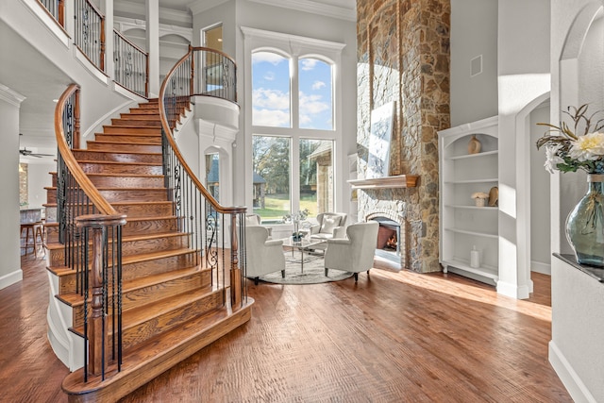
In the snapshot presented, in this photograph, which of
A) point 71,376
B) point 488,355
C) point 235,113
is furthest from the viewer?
point 235,113

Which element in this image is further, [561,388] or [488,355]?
[488,355]

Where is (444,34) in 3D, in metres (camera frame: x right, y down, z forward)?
(2.37, -2.79, 5.64)

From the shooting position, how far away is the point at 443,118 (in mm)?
5656

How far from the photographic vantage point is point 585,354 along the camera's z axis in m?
1.99

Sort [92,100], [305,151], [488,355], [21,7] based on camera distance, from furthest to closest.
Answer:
[305,151], [92,100], [21,7], [488,355]

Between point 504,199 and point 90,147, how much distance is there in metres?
5.79

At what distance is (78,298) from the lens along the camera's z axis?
2533mm

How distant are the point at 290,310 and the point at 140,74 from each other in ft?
20.9

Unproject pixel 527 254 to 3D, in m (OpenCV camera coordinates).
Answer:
(2.80, 0.66, 4.20)

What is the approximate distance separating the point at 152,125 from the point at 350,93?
5.68 meters

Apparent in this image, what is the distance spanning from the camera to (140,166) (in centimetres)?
467

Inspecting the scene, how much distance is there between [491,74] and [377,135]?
2.26 metres

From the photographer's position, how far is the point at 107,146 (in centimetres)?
498

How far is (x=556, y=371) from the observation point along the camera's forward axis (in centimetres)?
239

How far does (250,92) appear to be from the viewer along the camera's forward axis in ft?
27.7

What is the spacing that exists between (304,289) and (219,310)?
1.60 metres

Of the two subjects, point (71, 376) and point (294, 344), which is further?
point (294, 344)

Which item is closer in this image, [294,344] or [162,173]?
[294,344]

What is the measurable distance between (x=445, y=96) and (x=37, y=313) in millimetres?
6422

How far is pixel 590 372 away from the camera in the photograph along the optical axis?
192cm

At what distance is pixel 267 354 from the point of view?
2.74m

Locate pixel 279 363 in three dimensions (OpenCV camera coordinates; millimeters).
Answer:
(-170, 1248, 2596)
